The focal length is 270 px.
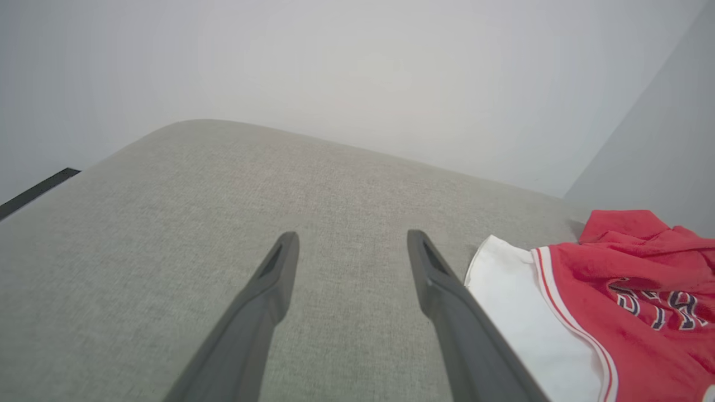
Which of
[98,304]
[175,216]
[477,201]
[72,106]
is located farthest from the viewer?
[72,106]

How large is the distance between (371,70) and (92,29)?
62.6cm

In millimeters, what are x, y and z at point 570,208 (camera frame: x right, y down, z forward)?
(333, 26, 418)

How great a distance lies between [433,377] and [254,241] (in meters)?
0.17

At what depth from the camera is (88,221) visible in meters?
0.23

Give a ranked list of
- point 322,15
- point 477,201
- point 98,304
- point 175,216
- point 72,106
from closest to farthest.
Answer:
point 98,304, point 175,216, point 477,201, point 322,15, point 72,106

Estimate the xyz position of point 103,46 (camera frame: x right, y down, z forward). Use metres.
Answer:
(-0.576, -0.332, 0.596)

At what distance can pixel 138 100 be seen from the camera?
66.6cm

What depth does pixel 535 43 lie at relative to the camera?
529mm

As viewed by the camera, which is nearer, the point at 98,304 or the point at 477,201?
the point at 98,304

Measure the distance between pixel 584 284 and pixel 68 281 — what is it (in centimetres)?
42.4

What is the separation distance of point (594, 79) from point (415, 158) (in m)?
0.41

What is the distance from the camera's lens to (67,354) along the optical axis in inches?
5.96

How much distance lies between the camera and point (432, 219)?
0.31 m

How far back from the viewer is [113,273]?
0.643 ft

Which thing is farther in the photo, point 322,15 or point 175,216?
point 322,15

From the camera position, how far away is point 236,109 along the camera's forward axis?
2.151ft

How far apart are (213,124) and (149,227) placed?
0.26 metres

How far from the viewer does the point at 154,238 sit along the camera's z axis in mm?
227

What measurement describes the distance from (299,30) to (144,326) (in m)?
0.56

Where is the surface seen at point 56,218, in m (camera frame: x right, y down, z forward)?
(-0.268, 0.024, 0.233)

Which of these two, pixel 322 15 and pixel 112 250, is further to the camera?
pixel 322 15

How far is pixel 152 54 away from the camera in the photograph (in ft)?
1.97
